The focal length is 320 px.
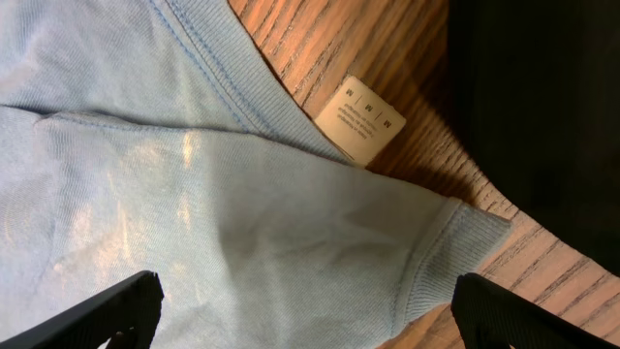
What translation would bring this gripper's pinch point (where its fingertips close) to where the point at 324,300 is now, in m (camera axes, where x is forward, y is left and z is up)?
(0.045, -0.008, -0.022)

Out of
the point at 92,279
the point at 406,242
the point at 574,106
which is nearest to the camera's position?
the point at 574,106

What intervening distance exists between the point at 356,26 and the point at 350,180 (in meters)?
0.05

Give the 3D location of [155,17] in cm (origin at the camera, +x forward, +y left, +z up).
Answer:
(11.4, 5.5, 5.7)

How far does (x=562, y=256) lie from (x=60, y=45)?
21.0cm

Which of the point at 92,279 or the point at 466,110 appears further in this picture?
the point at 92,279

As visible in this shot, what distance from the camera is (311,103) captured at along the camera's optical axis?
115 millimetres

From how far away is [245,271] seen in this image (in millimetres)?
142

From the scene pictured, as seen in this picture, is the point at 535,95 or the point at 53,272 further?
the point at 53,272

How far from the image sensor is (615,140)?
0.325 feet

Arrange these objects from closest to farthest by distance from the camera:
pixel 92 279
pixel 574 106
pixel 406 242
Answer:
pixel 574 106 < pixel 406 242 < pixel 92 279

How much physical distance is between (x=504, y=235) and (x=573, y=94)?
0.05 meters

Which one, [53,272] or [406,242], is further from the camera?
[53,272]

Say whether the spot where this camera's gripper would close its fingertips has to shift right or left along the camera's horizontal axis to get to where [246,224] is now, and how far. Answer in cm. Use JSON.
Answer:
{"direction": "left", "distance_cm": 2.6}

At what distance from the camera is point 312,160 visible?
0.12 m

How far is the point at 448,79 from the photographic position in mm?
105

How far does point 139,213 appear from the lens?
0.466 feet

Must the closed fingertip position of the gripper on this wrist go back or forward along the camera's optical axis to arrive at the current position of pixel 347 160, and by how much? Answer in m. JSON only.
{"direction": "forward", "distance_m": 0.024}

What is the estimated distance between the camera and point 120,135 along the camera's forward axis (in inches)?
5.15

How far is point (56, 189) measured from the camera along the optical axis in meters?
0.15

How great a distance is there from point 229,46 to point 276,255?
86 millimetres

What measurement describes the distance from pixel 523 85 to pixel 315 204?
3.19 inches

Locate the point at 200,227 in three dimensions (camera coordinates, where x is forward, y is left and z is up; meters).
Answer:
(0.138, 0.047, -0.024)

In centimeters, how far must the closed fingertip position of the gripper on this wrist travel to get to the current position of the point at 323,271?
4.2

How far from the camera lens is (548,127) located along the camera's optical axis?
0.10m

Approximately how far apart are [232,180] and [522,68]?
0.355ft

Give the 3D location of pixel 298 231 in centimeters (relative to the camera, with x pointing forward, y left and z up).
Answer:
(13.1, 0.3, -2.4)
